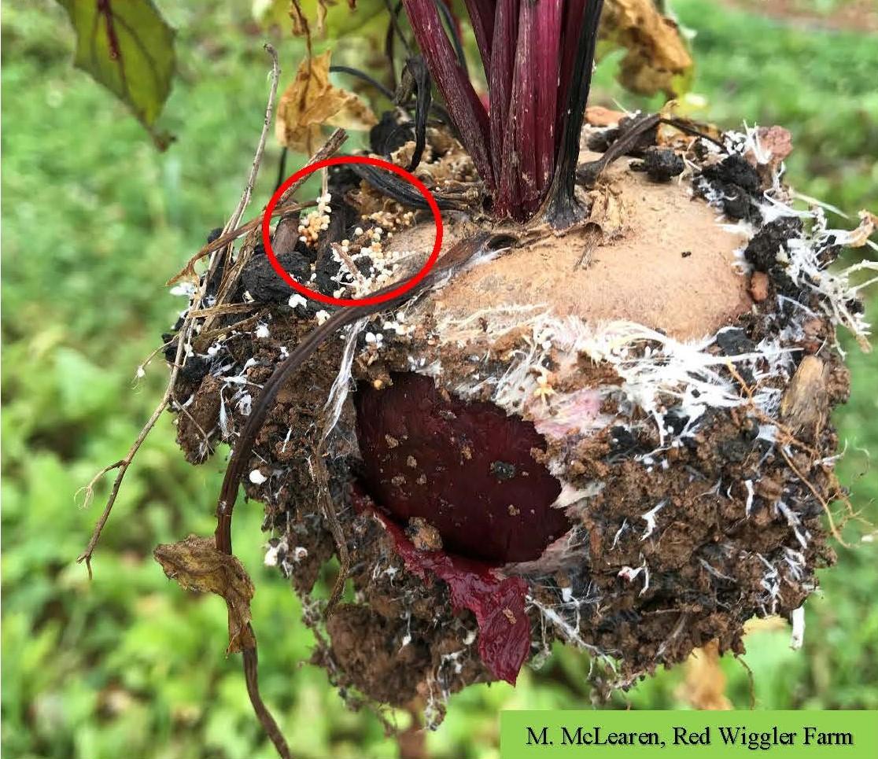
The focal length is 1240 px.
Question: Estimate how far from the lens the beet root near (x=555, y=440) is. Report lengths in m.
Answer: Approximately 0.206 m.

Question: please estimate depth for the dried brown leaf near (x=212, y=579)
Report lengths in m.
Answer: It's about 0.213 m away.

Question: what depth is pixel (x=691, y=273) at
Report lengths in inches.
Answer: 8.4 in or so.

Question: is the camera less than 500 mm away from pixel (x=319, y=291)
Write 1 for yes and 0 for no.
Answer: 1

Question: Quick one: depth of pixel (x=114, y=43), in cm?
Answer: About 27.7 cm from the camera.

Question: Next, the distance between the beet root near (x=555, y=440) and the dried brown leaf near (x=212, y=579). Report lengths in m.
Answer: Roughly 0.063 m in a straight line.

